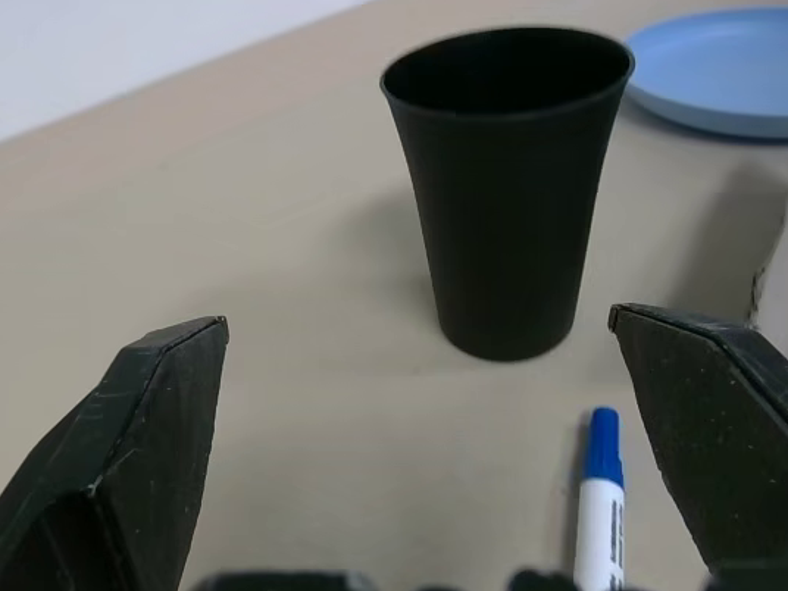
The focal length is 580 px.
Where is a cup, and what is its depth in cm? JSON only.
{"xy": [507, 188], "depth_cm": 17.5}
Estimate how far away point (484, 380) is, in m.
0.221
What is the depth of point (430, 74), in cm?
21.3
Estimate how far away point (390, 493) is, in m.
0.189
